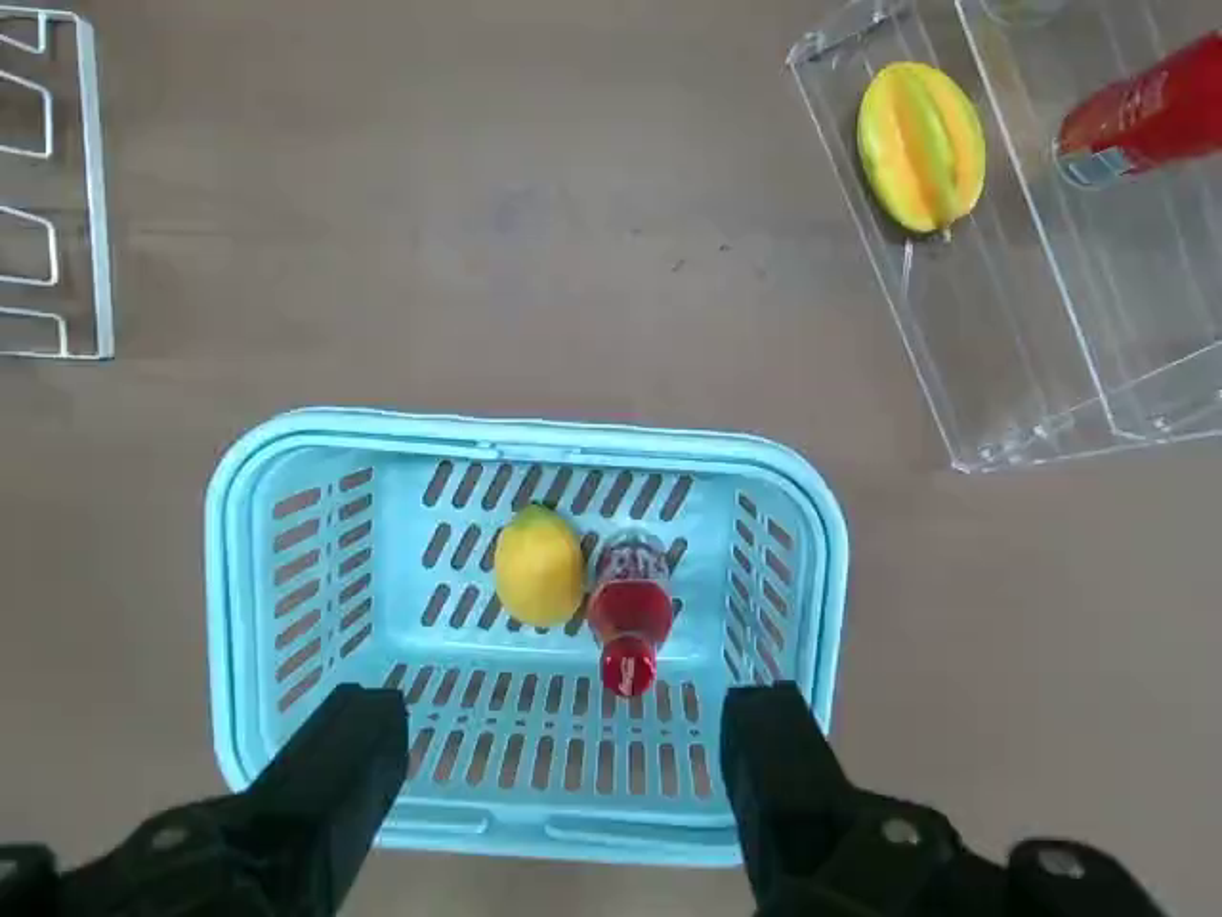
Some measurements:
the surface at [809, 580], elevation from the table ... 6.7 inches.
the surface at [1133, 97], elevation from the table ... 5.7 inches.
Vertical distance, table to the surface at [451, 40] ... 0.0 inches.
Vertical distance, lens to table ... 21.0 inches.
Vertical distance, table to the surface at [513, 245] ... 0.0 inches.
